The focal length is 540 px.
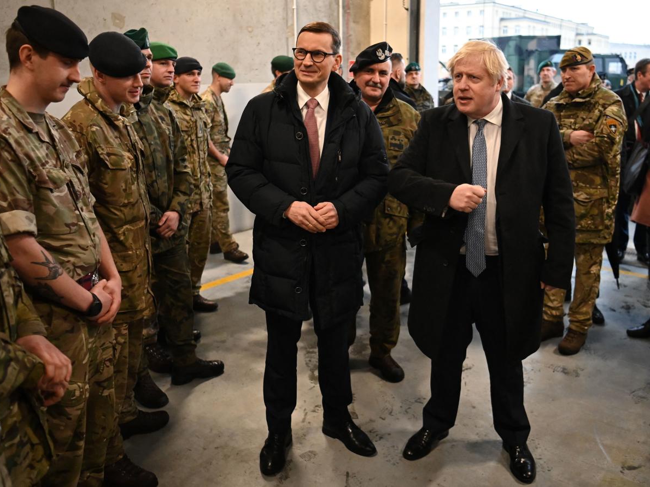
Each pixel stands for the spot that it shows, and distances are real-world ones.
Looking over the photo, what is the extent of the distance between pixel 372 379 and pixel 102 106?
2.14 m

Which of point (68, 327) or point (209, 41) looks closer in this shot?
point (68, 327)

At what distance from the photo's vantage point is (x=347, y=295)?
2.46 metres

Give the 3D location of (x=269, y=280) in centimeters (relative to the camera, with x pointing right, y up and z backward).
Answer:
(-24, -17, -238)

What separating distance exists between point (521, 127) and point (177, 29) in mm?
4535

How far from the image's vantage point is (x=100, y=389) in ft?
6.81

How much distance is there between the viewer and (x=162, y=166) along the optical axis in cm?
295

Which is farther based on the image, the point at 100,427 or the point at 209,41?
the point at 209,41

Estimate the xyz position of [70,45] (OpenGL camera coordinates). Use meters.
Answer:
(-0.80, 0.63, -1.70)

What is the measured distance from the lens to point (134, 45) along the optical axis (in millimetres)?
2398

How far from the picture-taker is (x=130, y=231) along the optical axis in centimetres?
240

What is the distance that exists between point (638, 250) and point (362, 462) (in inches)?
174

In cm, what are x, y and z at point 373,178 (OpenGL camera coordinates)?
(22, 30, -248)

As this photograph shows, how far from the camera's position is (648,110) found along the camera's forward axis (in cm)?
497

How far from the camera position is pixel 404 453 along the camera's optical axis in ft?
8.44

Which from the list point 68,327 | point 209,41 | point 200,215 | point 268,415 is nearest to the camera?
point 68,327

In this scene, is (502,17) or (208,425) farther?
(502,17)

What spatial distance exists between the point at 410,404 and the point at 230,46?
4.82 m

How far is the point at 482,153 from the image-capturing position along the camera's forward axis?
2.25m

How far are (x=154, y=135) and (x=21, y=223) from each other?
1.48 metres

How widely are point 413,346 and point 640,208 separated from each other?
7.15 ft

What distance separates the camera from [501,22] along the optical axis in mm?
14776

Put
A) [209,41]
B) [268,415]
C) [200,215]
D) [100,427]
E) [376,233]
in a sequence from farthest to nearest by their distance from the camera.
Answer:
1. [209,41]
2. [200,215]
3. [376,233]
4. [268,415]
5. [100,427]
